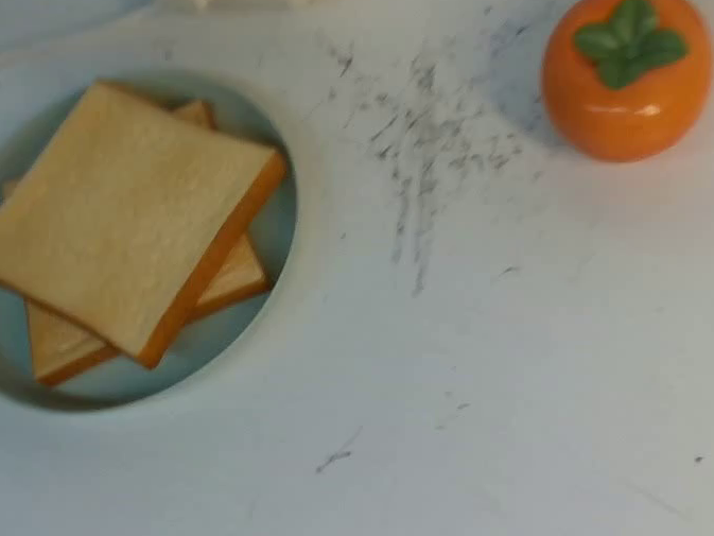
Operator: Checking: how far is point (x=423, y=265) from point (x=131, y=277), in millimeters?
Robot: 139 mm
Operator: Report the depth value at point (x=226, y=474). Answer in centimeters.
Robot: 47 cm
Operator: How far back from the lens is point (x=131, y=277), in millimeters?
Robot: 471 mm
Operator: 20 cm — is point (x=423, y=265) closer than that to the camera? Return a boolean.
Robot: false
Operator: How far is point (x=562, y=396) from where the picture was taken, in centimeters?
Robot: 44 cm
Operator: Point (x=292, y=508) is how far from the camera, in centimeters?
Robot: 45 cm
